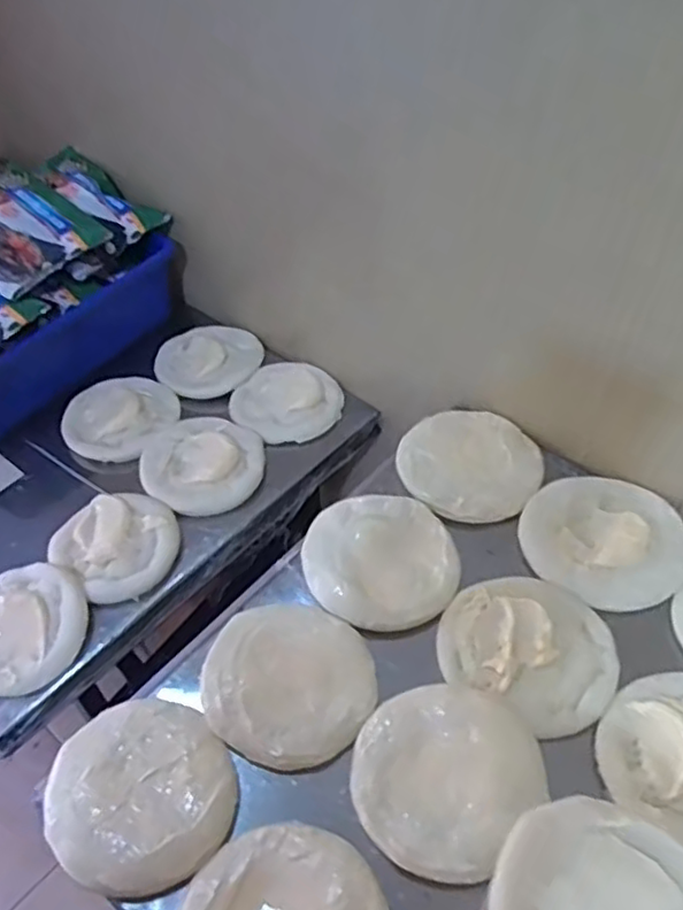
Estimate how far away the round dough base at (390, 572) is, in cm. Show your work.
Edges: (302, 563), (461, 564)
True span ≈ 15.4 cm
Apparent span = √((461 - 302)² + (564 - 563)²) = 159 px
Focal length ≈ 720 px
Distance from the camera = focal length · true span / apparent span = 720 · 15.4 / 159 = 69.7 cm
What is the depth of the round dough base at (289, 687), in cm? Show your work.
Edges: (199, 687), (377, 687)
True span ≈ 15.2 cm
Apparent span = 377 - 199 = 178 px
Distance from the camera = focal length · true span / apparent span = 720 · 15.2 / 178 = 61.5 cm
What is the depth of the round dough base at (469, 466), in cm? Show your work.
Edges: (395, 466), (544, 466)
True span ≈ 15.8 cm
Apparent span = 544 - 395 = 149 px
Distance from the camera = focal length · true span / apparent span = 720 · 15.8 / 149 = 76.3 cm
